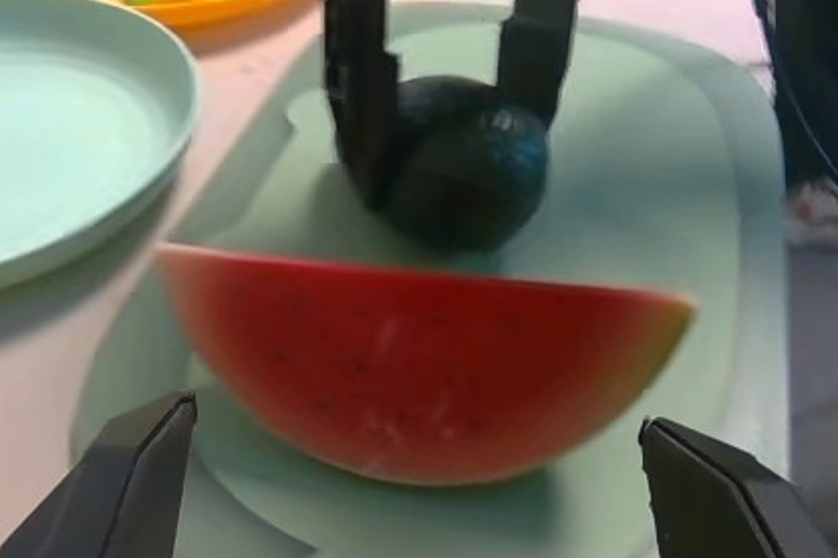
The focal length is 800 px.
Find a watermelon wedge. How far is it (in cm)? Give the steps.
Location: (403, 377)
Endpoints: (200, 354), (635, 398)
Size in pixels = sqrt((635 - 200)^2 + (398 - 354)^2) = 437 px
Physical size ≈ 11.1 cm
Distance from the camera = focal length * physical size / size in pixels = 800 * 11.1 / 437 = 20.3 cm
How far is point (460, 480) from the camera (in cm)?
21.2
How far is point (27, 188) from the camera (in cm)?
32.1
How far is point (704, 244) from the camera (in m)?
0.294
